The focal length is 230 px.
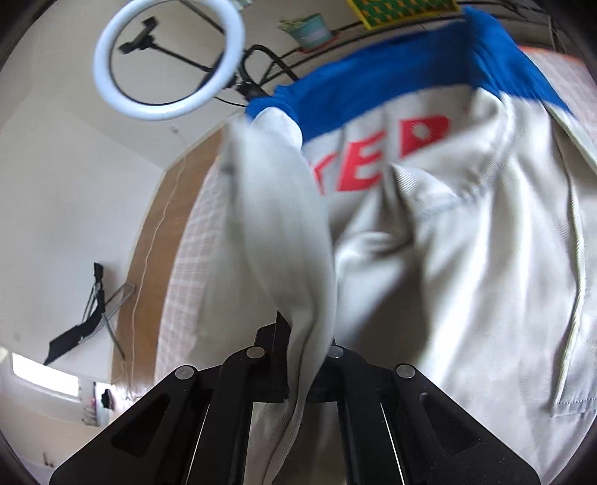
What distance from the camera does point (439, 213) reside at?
137 millimetres

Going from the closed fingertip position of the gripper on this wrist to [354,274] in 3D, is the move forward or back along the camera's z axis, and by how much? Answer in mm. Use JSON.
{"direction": "forward", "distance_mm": 27}

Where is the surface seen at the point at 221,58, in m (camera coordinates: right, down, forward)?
(-0.125, -0.321, 0.274)

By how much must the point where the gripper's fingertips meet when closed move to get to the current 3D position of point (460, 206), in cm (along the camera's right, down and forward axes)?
(11.7, -6.6, 0.2)

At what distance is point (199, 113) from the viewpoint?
140.6cm

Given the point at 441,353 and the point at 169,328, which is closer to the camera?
the point at 441,353

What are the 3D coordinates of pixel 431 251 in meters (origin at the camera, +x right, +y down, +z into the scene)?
(0.091, 0.002, 0.133)

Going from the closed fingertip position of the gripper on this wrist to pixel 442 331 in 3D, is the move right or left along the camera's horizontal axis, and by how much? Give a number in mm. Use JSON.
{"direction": "right", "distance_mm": 91}

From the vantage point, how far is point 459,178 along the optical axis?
13.4 cm

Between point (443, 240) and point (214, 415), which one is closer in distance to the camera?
point (214, 415)

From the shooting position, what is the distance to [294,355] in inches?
3.14

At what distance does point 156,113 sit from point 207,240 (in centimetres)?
24.9

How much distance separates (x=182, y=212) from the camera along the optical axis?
135.6 centimetres

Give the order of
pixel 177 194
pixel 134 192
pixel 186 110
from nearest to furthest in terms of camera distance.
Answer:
pixel 186 110 < pixel 177 194 < pixel 134 192

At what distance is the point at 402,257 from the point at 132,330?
1.886m

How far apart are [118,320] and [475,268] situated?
8.244 ft

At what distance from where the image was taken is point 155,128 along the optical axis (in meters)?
1.564

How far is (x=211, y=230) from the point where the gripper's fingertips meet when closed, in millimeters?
288

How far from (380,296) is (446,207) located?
79 millimetres

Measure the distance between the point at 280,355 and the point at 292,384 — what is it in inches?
0.49

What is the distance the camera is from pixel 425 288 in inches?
5.08

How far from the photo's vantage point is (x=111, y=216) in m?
1.728

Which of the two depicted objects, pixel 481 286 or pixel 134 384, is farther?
pixel 134 384

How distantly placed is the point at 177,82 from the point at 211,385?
5.700 ft

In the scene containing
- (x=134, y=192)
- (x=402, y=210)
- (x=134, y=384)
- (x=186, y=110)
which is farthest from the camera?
(x=134, y=192)

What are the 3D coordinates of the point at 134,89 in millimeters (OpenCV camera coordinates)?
(-1215, -1201, 1100)

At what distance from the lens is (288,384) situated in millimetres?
70
